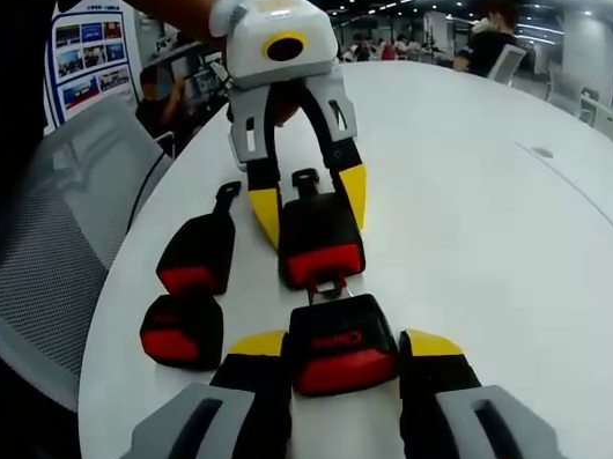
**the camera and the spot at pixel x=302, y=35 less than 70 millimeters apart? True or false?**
False

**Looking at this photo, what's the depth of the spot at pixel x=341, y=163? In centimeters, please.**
It's about 17.9 centimeters away.

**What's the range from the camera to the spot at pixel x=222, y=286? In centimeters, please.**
16.3 centimeters from the camera.

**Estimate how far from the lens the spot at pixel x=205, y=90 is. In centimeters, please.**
It's about 206.9 centimeters away.

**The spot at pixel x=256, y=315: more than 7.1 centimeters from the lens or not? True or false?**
True

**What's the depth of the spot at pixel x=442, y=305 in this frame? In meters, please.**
0.127 meters from the camera.

